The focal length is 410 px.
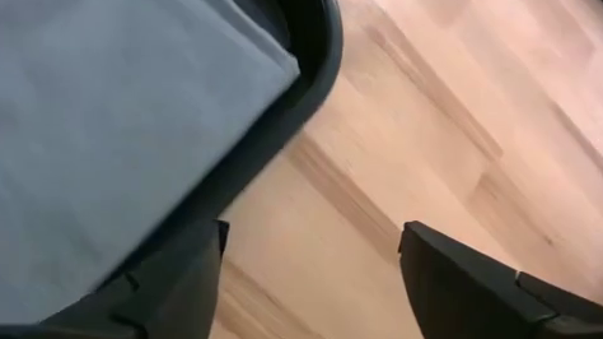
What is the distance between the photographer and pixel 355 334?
209mm

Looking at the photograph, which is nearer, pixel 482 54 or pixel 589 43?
pixel 482 54

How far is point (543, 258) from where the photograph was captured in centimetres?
28.0

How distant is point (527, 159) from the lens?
11.54 inches

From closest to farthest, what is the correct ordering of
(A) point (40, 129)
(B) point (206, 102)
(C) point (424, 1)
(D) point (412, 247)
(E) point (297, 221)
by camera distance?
(D) point (412, 247) → (A) point (40, 129) → (B) point (206, 102) → (E) point (297, 221) → (C) point (424, 1)

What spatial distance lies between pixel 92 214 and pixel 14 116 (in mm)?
47

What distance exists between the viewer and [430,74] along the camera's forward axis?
0.27 metres

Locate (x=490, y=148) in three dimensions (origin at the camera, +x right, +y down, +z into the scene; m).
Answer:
(0.125, -0.014, 0.280)

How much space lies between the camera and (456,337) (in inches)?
3.24

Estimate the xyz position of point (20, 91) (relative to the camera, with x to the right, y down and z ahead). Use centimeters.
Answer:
(-10.6, -3.0, 15.1)

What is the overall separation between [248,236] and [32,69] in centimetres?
11.3

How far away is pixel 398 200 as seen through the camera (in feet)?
0.78

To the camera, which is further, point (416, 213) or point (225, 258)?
point (416, 213)

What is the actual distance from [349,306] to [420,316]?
0.12 meters

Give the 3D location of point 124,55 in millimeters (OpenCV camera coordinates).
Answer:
(-75, -48, 172)

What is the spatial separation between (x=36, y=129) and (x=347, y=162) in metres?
0.15

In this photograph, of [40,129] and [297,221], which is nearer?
[40,129]

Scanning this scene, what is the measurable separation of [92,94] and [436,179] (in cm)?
19.2

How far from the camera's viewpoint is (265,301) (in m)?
0.19

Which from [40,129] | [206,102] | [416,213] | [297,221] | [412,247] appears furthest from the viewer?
[416,213]

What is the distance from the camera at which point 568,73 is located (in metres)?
0.34

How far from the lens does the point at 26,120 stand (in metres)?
0.15

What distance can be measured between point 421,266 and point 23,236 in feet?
0.43
